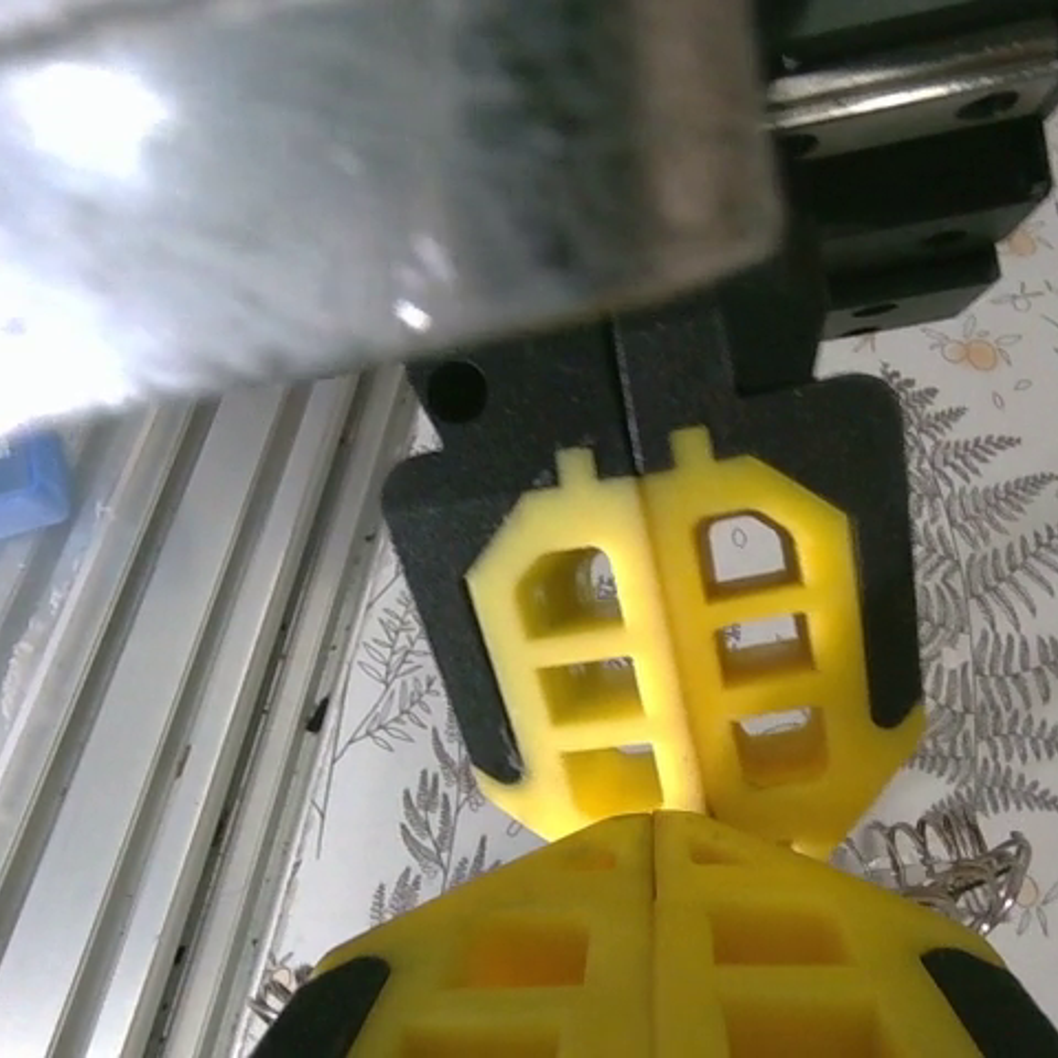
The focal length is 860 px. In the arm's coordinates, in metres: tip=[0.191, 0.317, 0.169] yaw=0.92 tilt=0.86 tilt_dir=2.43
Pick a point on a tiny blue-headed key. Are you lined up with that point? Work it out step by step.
Tiny blue-headed key: at (5, 486)
Going straight down, the gripper lands at: (611, 889)
Gap right in the picture: about -0.179 m
Gap up in the picture: about 0.111 m
Picture right, in the arm's axes = (cos(yaw), sin(yaw)) = (cos(0.92), sin(0.92)) = (0.606, 0.796)
Picture up, in the arm's axes = (-sin(yaw), cos(yaw)) = (-0.796, 0.606)
Move = gap right * picture right + gap up * picture up = -0.179 * (0.606, 0.796) + 0.111 * (-0.796, 0.606) = (-0.197, -0.075) m
Target = tip + move = (0.191, 0.317) + (-0.197, -0.075) = (-0.006, 0.242) m
Length of the move = sqrt((-0.197)^2 + (-0.075)^2) = 0.211 m
Lined up (within 0.02 m)? 0.211 >= 0.02, so no
